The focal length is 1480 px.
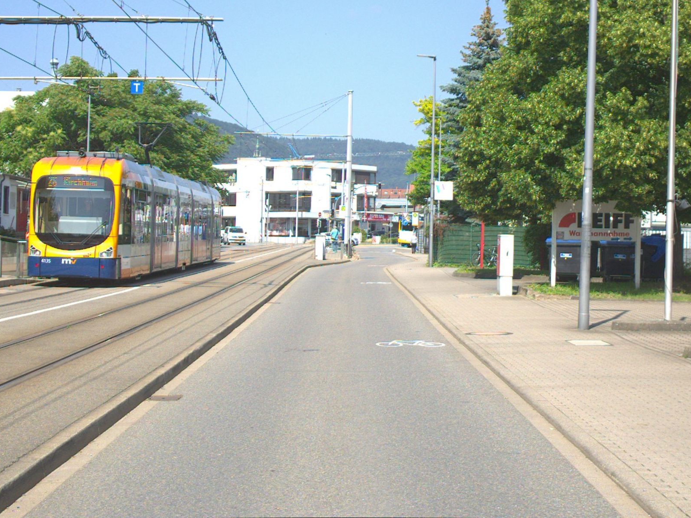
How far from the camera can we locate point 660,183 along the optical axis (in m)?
33.3

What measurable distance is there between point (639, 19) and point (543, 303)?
7.04 metres

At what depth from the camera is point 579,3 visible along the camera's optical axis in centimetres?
3580

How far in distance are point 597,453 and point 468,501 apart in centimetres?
203

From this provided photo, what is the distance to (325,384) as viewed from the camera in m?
14.9

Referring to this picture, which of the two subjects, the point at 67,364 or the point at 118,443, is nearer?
the point at 118,443

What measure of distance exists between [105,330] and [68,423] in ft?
31.4

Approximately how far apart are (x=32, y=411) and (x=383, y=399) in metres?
3.54

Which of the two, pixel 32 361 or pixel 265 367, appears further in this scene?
pixel 265 367

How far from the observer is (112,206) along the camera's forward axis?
125ft

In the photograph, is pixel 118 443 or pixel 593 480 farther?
pixel 118 443

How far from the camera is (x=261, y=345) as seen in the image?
20.2 metres

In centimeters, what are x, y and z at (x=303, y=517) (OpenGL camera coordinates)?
(-22, -137, -786)

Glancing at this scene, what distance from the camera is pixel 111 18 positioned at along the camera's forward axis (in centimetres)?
3694

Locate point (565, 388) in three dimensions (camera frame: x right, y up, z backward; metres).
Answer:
(2.10, -1.23, -14.14)

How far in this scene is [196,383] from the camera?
49.5ft

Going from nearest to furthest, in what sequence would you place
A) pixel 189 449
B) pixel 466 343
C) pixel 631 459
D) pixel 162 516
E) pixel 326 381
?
pixel 162 516, pixel 631 459, pixel 189 449, pixel 326 381, pixel 466 343

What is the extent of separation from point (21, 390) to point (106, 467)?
3.22m

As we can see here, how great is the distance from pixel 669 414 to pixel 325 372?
492cm

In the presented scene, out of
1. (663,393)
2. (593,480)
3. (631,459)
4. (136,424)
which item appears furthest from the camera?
(663,393)

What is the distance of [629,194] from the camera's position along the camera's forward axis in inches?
1338

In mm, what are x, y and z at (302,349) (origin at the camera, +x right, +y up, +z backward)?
(-575, -1200, -19788)

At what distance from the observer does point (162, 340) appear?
1889cm
